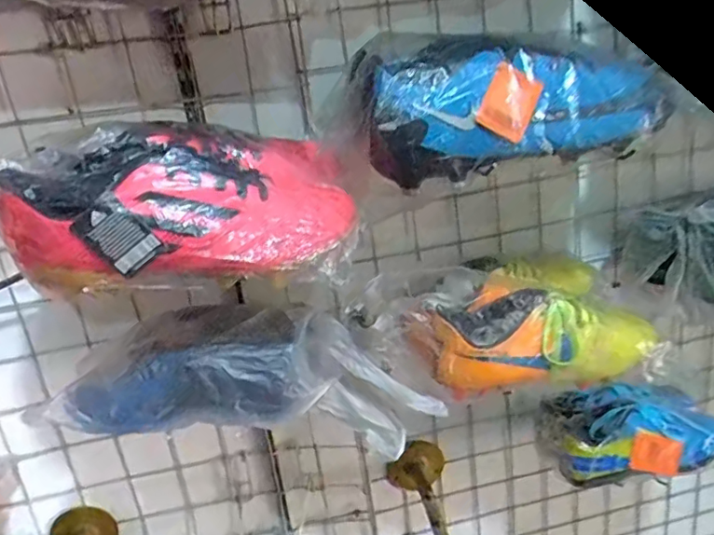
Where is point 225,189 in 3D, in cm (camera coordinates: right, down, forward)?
(-9.4, -5.6, 41.4)

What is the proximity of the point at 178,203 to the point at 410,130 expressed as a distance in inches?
7.17

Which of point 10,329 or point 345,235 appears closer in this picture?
point 345,235

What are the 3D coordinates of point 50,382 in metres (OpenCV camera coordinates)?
(-0.334, 0.125, 0.633)

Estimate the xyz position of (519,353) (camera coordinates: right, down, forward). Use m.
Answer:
(0.143, 0.076, 0.509)

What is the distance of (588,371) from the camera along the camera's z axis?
0.52 metres

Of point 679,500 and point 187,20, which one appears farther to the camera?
point 679,500

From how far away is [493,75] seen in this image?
1.455 feet

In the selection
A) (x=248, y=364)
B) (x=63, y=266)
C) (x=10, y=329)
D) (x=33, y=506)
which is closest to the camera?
(x=63, y=266)

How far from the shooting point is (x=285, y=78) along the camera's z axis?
0.57 m

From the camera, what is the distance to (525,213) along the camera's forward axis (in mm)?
672

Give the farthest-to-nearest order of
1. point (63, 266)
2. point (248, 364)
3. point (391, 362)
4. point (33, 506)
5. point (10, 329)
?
1. point (33, 506)
2. point (10, 329)
3. point (391, 362)
4. point (248, 364)
5. point (63, 266)

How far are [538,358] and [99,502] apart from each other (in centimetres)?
53.8

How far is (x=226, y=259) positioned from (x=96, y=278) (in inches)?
3.92

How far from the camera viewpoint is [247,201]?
421 mm

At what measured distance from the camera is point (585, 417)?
0.68 meters

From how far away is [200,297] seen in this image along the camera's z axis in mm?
623

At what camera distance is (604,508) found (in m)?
0.83

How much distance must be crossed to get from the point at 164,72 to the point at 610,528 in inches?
33.79

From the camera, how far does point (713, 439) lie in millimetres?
637

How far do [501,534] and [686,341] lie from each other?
1.211ft

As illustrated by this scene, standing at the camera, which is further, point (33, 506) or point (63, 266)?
point (33, 506)

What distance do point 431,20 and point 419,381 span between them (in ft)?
1.18
